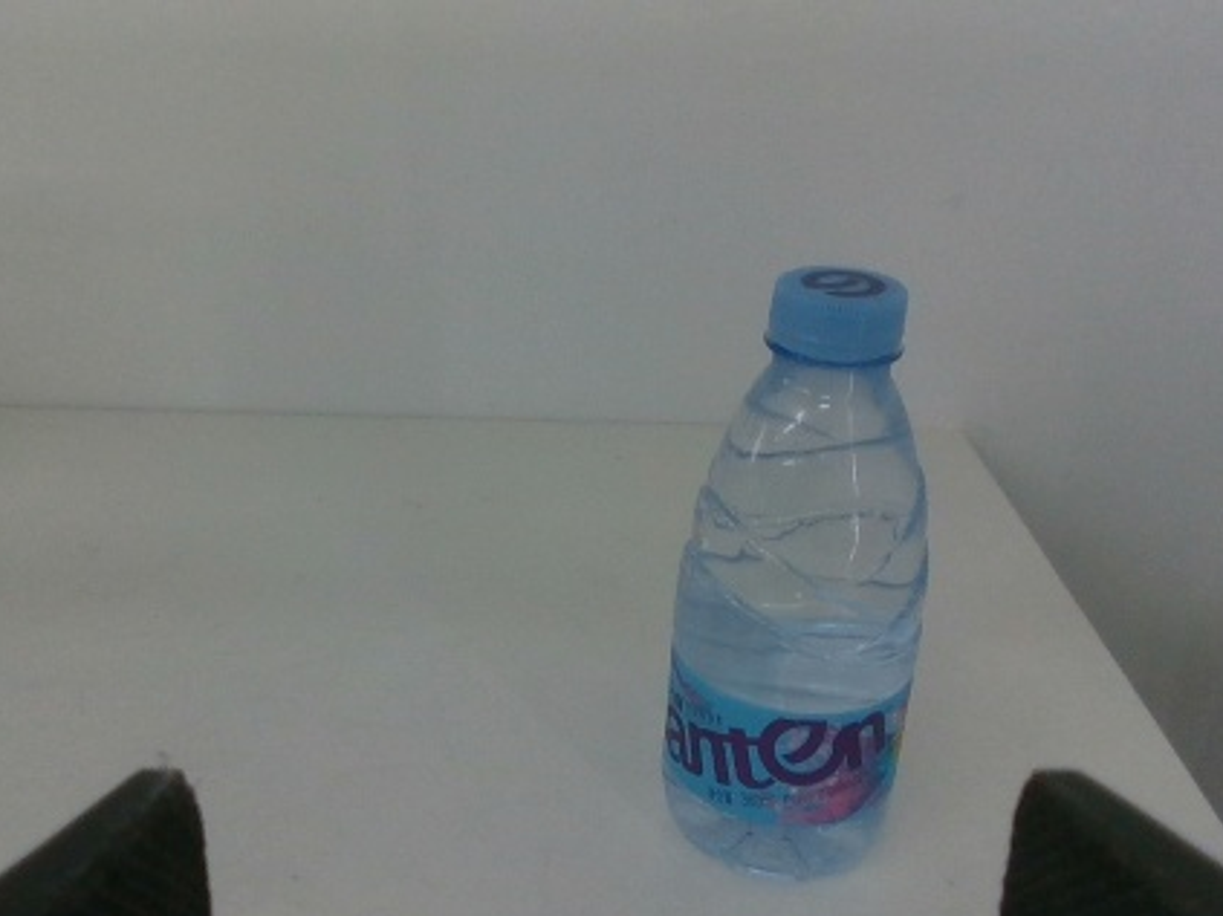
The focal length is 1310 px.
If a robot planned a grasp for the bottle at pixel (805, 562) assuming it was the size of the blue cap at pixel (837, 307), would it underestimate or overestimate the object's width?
Underestimate.
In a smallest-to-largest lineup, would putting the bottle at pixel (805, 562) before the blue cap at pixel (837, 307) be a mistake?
Yes.
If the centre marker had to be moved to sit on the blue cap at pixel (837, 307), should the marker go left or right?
Right.
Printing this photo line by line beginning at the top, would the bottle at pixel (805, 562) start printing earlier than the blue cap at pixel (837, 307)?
No.
